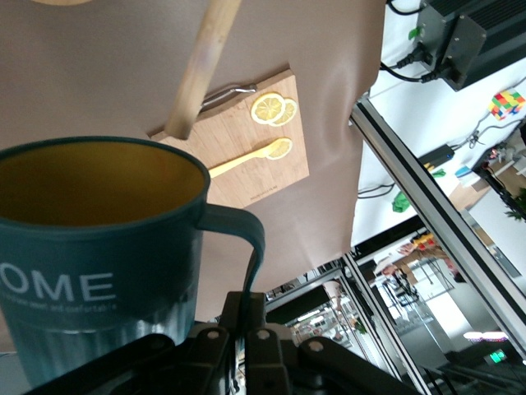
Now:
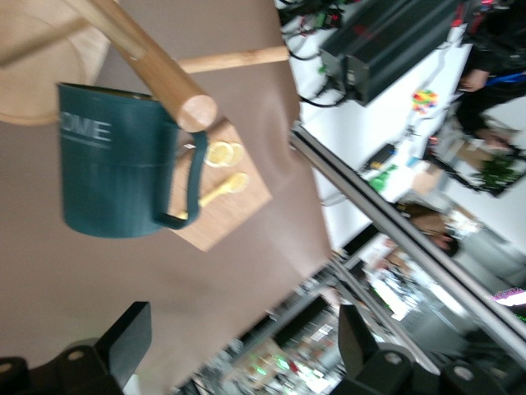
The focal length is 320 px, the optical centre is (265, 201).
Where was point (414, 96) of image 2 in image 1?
[497, 97]
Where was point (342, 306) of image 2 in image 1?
on the gripper
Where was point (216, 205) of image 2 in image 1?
[248, 169]
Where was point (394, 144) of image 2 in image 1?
[453, 147]
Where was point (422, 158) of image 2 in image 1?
[472, 170]
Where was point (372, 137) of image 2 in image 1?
[434, 135]
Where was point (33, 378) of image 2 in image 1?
on the gripper
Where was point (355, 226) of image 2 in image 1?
[379, 227]
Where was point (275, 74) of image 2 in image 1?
[362, 24]
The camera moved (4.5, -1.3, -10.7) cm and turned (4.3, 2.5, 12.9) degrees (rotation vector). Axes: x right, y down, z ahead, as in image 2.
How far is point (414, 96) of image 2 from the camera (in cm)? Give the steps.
In image 1: (497, 97)
Lens distortion: small
Corrected for the turn = (497, 97) rotated by (-4.3, -2.5, -12.9) degrees = (446, 81)
Parallax in x = 446 - 414 = 32 px
Pixels from centre = 446 - 265 = 181 px
Depth = (focal length · move right - pixels from centre · move ahead) / parallax = (320 · 4.5 - 181 · (-10.7)) / 32 = (1440 - (-1936.7)) / 32 = 3376.7 / 32 = 105.5 cm
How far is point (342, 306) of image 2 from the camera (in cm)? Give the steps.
In image 1: it moves with the camera, so can't triangulate
Depth ≈ 14.6 cm
